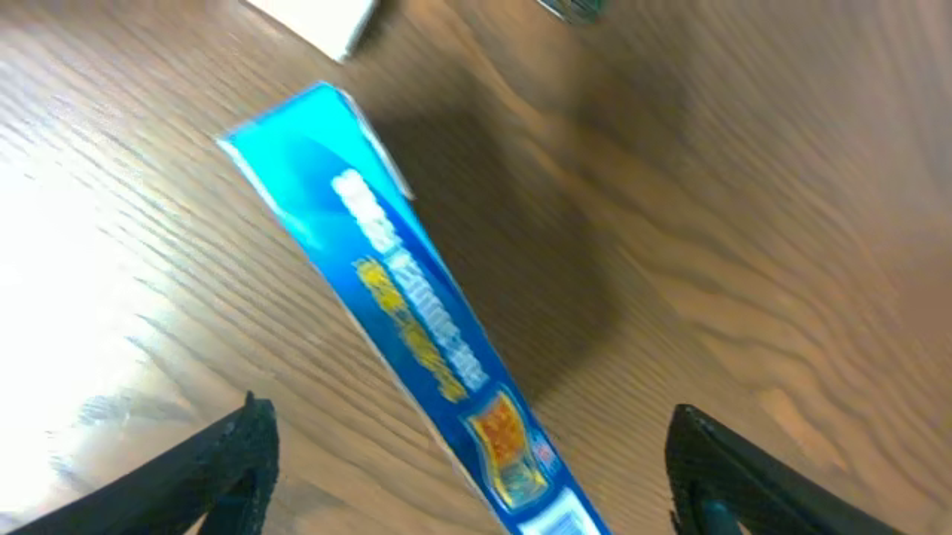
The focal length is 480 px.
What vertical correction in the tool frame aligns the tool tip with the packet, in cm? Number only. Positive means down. -5.1
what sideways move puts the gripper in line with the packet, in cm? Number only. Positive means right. -3.3
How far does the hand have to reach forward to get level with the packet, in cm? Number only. 2.7
